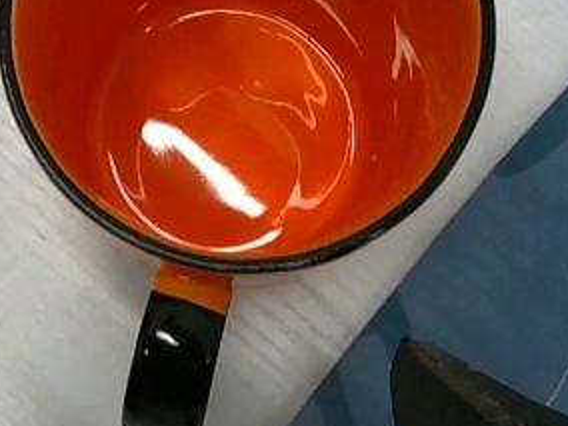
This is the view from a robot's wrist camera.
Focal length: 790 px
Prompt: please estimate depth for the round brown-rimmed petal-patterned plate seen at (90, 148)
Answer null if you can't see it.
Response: null

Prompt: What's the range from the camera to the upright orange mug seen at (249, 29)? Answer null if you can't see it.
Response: about 0.210 m

